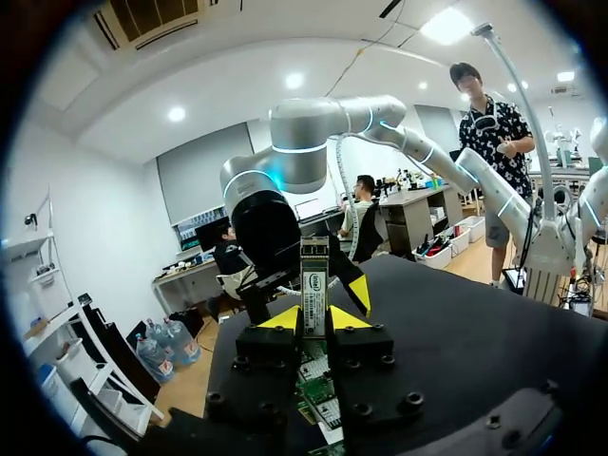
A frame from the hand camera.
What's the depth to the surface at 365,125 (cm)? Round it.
From the viewpoint of this photo, the surface at 365,125 is 42 cm away.
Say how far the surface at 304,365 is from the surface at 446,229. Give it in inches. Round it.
Taking depth into account, the surface at 304,365 and the surface at 446,229 are 98 in apart.
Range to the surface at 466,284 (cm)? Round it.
The distance from the camera to the surface at 466,284 is 39 cm.
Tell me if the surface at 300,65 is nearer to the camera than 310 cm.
yes
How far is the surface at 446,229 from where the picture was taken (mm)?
From the viewpoint of this photo, the surface at 446,229 is 2086 mm away.
